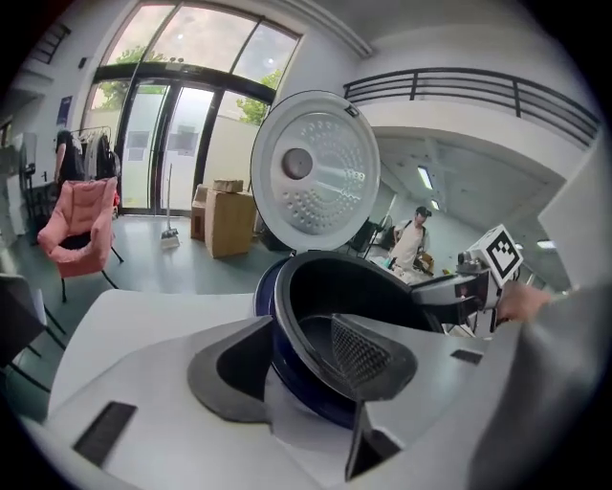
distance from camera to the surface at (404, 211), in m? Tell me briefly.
In camera coordinates, the surface at (404, 211) has a depth of 5.32 meters.
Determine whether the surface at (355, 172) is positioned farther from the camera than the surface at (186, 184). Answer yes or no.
No
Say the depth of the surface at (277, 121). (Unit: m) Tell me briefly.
The camera sees the surface at (277, 121) at a depth of 0.15 meters.
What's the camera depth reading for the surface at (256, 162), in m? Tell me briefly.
Along the camera's viewing axis, the surface at (256, 162) is 0.16 meters out.
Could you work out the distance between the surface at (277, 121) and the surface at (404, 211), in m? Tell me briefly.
The Euclidean distance from the surface at (277, 121) to the surface at (404, 211) measures 6.97 meters.
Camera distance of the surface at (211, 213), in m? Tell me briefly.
The z-distance from the camera to the surface at (211, 213) is 1.44 meters.
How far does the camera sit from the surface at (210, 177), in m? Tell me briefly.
From the lens, the surface at (210, 177) is about 2.20 meters away.
